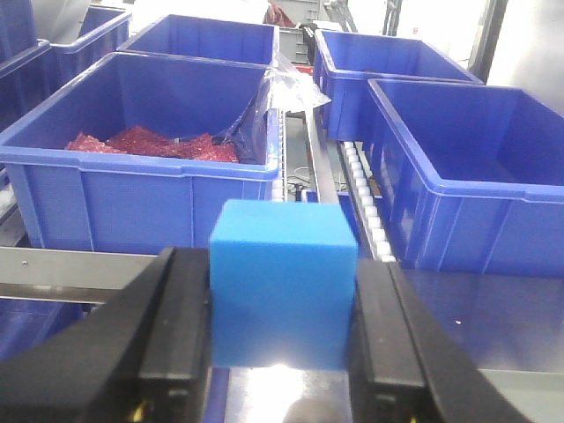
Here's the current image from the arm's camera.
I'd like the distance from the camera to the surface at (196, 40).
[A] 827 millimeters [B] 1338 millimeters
B

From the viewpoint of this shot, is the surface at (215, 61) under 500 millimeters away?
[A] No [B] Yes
A

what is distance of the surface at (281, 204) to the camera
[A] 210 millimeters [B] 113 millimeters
B

